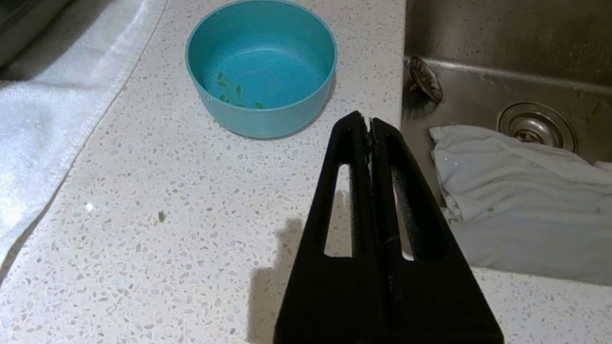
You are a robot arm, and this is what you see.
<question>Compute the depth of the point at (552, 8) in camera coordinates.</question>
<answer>54.5 cm</answer>
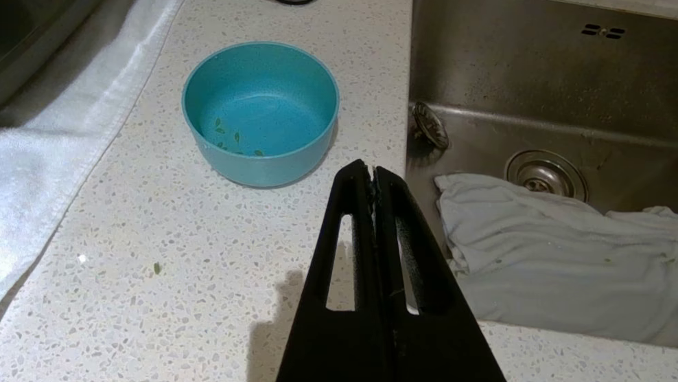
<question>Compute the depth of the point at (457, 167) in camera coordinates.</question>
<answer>64.2 cm</answer>
